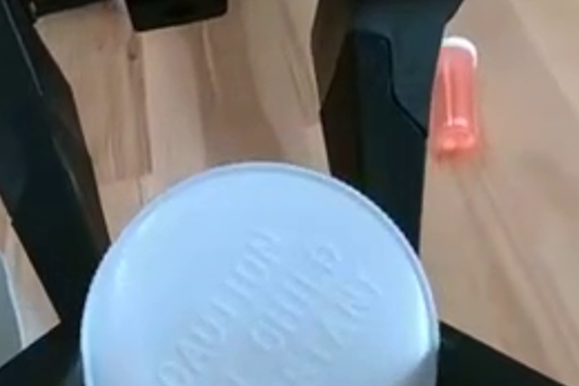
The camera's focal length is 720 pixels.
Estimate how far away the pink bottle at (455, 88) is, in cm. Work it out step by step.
Real span ~ 6.3 cm
Edge pixels: (455, 39), (455, 157)
Apparent span = 157 - 39 = 118 px
Distance from the camera = focal length * real span / apparent span = 720 * 6.3 / 118 = 38.4 cm
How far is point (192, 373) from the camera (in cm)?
8.7
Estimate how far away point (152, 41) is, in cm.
47.9
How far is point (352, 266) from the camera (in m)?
0.089
